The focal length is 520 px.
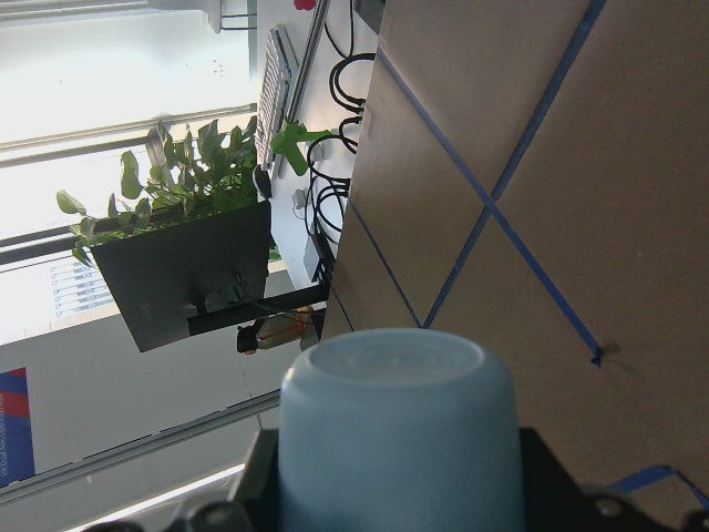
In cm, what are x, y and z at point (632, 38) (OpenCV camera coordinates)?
(15.9, -13.2, 29.6)

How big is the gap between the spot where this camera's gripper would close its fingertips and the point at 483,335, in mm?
385

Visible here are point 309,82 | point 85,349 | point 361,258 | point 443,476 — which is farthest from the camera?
point 85,349

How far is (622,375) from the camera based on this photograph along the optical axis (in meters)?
0.37

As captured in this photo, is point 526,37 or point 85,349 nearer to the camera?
point 526,37

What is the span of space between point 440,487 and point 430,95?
448 millimetres

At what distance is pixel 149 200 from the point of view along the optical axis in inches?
113.19

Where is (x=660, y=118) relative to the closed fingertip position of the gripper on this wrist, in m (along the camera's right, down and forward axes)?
(0.162, -0.142, 0.133)

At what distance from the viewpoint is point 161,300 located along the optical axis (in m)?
1.06

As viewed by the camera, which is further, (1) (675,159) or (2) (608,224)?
(2) (608,224)

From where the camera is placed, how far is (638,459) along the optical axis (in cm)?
37.6

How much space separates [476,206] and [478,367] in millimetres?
372

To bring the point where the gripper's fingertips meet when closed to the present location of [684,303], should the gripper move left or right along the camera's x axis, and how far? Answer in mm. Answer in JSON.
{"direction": "right", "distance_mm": 186}

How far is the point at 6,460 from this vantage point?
83.96 inches

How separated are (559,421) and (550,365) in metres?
0.05

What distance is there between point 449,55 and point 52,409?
2.46m

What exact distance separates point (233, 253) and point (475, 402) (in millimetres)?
956

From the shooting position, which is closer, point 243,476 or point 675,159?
point 243,476

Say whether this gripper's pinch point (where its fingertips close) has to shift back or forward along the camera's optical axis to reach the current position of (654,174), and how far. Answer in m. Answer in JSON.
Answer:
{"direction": "forward", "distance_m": 0.147}

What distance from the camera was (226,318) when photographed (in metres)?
1.12

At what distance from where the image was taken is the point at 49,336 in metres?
2.48

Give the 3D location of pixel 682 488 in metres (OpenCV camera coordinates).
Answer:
(0.221, 0.151, 0.347)

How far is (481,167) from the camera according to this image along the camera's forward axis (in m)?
0.46

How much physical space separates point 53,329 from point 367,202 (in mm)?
2417

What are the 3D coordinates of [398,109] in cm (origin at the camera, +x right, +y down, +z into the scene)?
(4.5, -17.1, 56.2)

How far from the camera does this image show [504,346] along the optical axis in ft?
1.63

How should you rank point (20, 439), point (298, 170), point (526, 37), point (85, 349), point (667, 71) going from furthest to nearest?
point (85, 349) → point (20, 439) → point (298, 170) → point (526, 37) → point (667, 71)
